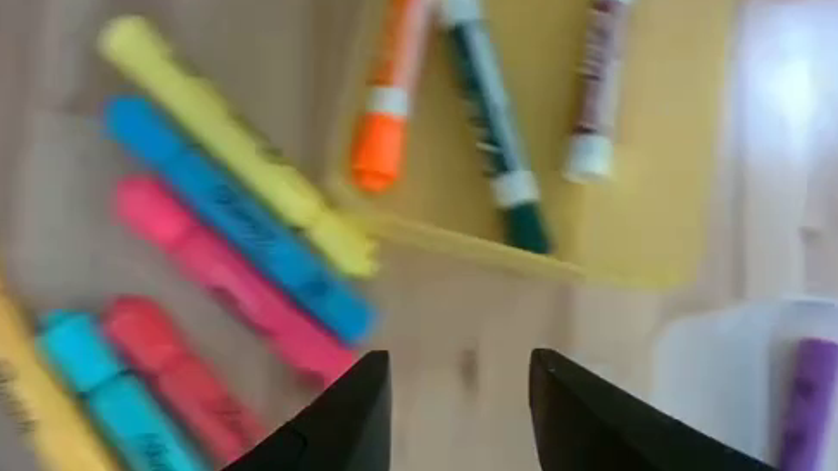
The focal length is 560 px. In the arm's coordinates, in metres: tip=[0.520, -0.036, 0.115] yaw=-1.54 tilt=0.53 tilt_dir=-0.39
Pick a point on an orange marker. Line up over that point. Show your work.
Orange marker: at (380, 140)
Where the gripper would land: (374, 367)
Error right in the image ≈ -0.002 m
Error up in the image ≈ 0.085 m
Image right, in the arm's axes = (cos(yaw), sin(yaw)) = (cos(-1.54), sin(-1.54)) = (0.031, -1.000)
Image up, in the arm's axes = (-sin(yaw), cos(yaw)) = (1.000, 0.031)
Move = error right * image right + error up * image up = -0.002 * (0.031, -1.000) + 0.085 * (1.000, 0.031) = (0.085, 0.005) m
Goal = tip + move = (0.520, -0.036) + (0.085, 0.005) = (0.605, -0.031) m
Distance to move = sqrt(0.085^2 + 0.005^2) = 0.085 m
Lined up before moving (within 0.02 m)? 0.085 >= 0.02, so no
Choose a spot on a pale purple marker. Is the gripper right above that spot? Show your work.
Pale purple marker: at (821, 354)
Where the gripper would land: (374, 367)
Error right in the image ≈ 0.225 m
Error up in the image ≈ 0.006 m
Image right, in the arm's axes = (cos(yaw), sin(yaw)) = (cos(-1.54), sin(-1.54)) = (0.031, -1.000)
Image up, in the arm's axes = (-sin(yaw), cos(yaw)) = (1.000, 0.031)
Move = error right * image right + error up * image up = 0.225 * (0.031, -1.000) + 0.006 * (1.000, 0.031) = (0.013, -0.225) m
Goal = tip + move = (0.520, -0.036) + (0.013, -0.225) = (0.533, -0.261) m
Distance to move = sqrt(0.013^2 + (-0.225)^2) = 0.225 m
Lined up (within 0.02 m)? 0.225 >= 0.02, so no
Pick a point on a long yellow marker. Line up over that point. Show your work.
Long yellow marker: at (135, 47)
Where the gripper would land: (374, 367)
Error right in the image ≈ -0.090 m
Error up in the image ≈ 0.110 m
Image right, in the arm's axes = (cos(yaw), sin(yaw)) = (cos(-1.54), sin(-1.54)) = (0.031, -1.000)
Image up, in the arm's axes = (-sin(yaw), cos(yaw)) = (1.000, 0.031)
Move = error right * image right + error up * image up = -0.090 * (0.031, -1.000) + 0.110 * (1.000, 0.031) = (0.107, 0.093) m
Goal = tip + move = (0.520, -0.036) + (0.107, 0.093) = (0.627, 0.057) m
Distance to move = sqrt(0.107^2 + 0.093^2) = 0.142 m
Lined up before moving (within 0.02 m)? 0.142 >= 0.02, so no
